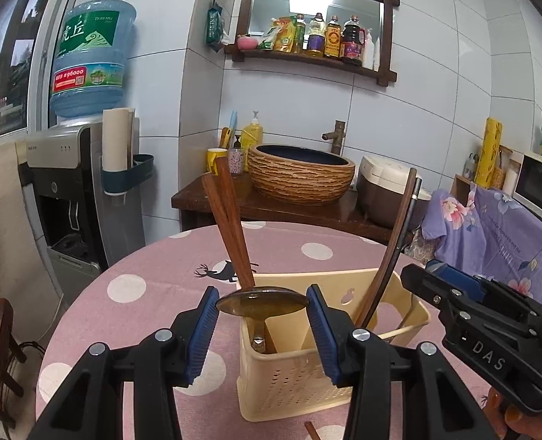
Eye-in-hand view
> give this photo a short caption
gripper holding a metal utensil at a cream caddy
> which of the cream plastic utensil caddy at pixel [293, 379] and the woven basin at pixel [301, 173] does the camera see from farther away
woven basin
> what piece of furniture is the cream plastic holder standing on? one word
table
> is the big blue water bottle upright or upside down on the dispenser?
upside down
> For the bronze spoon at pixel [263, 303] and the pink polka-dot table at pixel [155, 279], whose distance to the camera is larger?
pink polka-dot table
